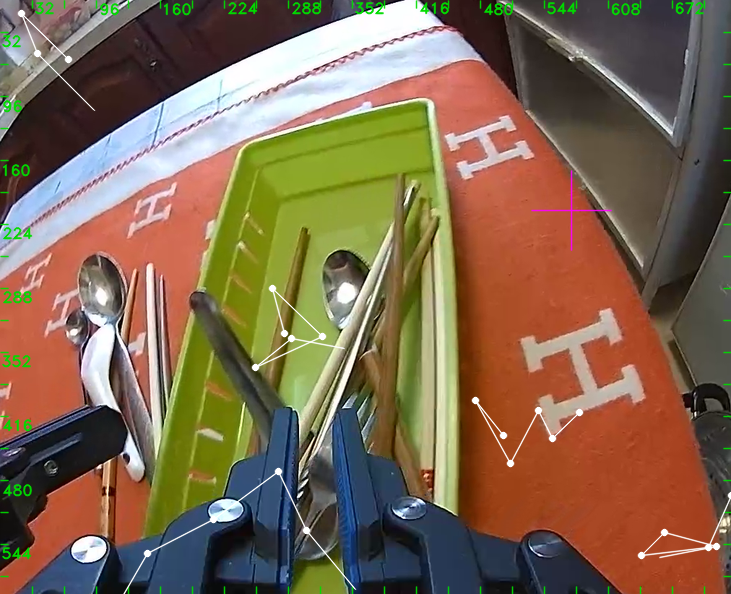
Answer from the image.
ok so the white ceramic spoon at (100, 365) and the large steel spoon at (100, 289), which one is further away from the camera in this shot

The large steel spoon.

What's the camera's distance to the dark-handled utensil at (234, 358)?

7.4 inches.

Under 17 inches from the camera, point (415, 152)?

Yes.

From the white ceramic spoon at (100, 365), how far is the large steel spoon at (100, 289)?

2.9 inches.

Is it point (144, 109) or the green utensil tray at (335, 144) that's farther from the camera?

Point (144, 109).

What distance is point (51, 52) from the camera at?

33.3 inches.

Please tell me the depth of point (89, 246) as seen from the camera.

13.9 inches.

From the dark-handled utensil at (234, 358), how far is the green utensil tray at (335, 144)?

5.5 inches.

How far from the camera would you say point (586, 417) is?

6.4 inches.

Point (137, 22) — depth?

28.0 inches.

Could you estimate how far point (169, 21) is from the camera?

29.0 inches.

